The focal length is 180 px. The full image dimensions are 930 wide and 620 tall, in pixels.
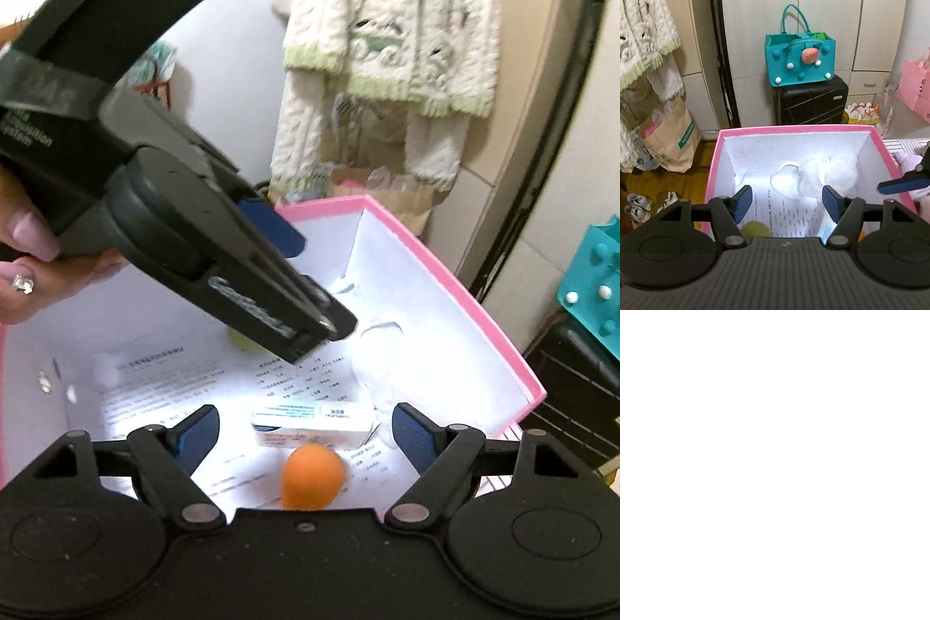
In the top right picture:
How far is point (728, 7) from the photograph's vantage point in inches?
22.21

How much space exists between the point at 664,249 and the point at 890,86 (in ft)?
4.41

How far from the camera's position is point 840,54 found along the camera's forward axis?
833 mm

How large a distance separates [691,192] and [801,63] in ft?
3.11

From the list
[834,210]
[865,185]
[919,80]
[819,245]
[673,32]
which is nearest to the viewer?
[819,245]

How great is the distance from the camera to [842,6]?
2.007 ft

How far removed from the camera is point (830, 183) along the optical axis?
232 mm

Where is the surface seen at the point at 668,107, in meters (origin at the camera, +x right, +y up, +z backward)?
(-0.571, 0.243, -0.803)

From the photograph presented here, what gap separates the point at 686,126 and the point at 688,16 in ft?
2.00

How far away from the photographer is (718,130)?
4.055 ft

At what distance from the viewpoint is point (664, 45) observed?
0.57 m

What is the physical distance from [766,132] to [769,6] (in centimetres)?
73.8

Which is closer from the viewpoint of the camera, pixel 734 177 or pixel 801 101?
pixel 734 177

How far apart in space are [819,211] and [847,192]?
0.170 ft

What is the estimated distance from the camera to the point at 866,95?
108.9 cm

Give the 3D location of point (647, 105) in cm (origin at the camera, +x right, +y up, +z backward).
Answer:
(-81.9, 30.0, -88.9)

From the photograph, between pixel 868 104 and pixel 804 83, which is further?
pixel 868 104

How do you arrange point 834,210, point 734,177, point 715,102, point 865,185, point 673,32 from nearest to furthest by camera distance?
point 834,210, point 865,185, point 734,177, point 673,32, point 715,102

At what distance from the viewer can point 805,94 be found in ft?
2.45

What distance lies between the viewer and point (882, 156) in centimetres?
19.6

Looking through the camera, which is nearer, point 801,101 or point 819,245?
point 819,245

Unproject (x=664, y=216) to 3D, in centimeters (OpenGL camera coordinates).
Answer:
(-5.8, -3.3, -7.6)
